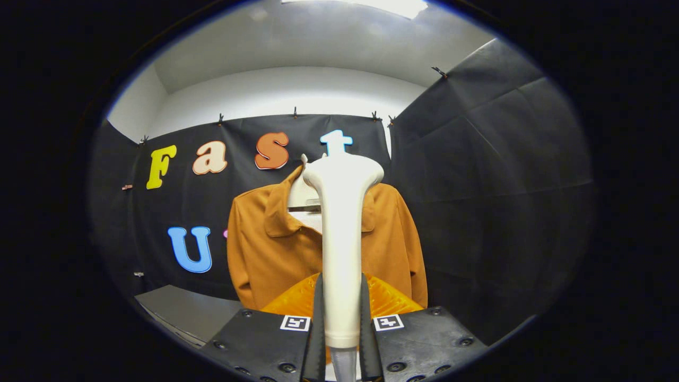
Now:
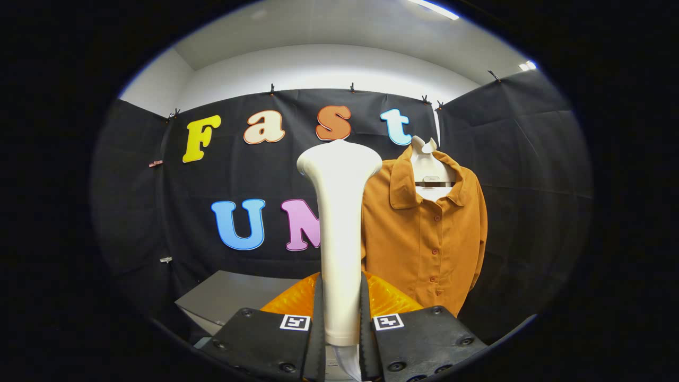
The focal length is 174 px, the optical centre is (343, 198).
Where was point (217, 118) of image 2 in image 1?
[174, 147]
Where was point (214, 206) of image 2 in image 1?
[170, 231]
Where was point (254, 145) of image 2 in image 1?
[201, 175]
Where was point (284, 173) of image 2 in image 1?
[225, 202]
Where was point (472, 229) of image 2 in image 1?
[392, 259]
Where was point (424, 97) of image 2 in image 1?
[374, 114]
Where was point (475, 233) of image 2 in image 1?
[397, 263]
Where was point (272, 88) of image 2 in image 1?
[221, 118]
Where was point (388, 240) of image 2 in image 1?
[265, 270]
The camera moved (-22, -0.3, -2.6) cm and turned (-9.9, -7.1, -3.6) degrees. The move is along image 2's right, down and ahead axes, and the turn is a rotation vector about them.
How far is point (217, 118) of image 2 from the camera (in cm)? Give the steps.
In image 1: (174, 147)
Lens distortion: too large to triangulate
Depth: about 76.4 cm
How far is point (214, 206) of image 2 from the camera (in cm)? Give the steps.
In image 1: (170, 231)
Lens distortion: too large to triangulate
Depth: about 77.5 cm
